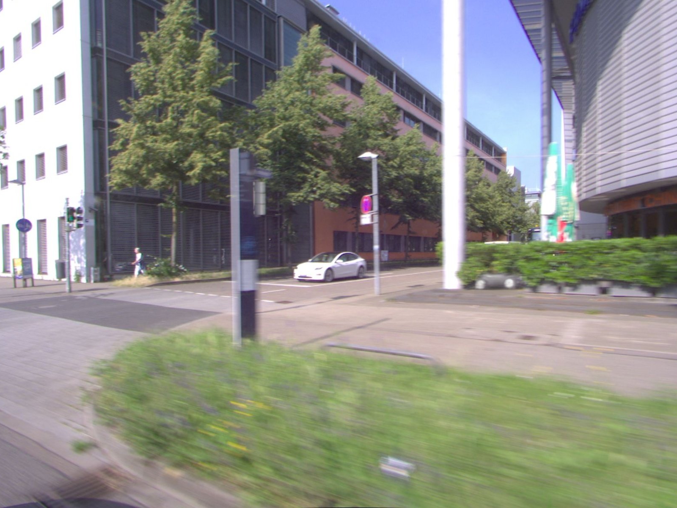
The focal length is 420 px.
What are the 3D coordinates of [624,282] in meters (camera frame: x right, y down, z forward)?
(6.57, 0.63, 9.33)

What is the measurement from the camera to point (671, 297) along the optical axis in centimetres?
887

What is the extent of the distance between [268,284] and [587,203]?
665 inches

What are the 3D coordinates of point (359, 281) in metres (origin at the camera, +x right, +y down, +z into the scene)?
(1.02, 1.32, 20.37)

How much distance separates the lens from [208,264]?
26.2 m

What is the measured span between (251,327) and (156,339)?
1815 mm

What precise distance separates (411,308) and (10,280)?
22.7 metres

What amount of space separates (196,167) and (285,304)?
894cm

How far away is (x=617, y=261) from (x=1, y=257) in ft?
109

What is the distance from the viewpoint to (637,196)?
58.8 feet

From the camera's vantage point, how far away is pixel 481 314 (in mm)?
8975

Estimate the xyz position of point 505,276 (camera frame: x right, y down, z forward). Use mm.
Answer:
(4445, 577, 10922)

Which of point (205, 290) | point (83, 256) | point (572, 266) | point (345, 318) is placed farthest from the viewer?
point (83, 256)

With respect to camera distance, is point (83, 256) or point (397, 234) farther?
point (397, 234)

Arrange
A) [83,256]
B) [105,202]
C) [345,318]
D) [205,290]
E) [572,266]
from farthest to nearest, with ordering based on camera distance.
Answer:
1. [105,202]
2. [83,256]
3. [205,290]
4. [572,266]
5. [345,318]

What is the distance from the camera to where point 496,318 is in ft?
27.5

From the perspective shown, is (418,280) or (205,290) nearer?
(205,290)

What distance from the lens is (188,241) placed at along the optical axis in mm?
24934

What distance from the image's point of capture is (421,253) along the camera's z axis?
5165 cm

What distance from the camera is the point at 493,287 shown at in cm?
1106

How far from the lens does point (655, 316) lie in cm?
825

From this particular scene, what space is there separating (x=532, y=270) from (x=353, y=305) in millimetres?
4740

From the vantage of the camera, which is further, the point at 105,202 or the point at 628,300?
the point at 105,202
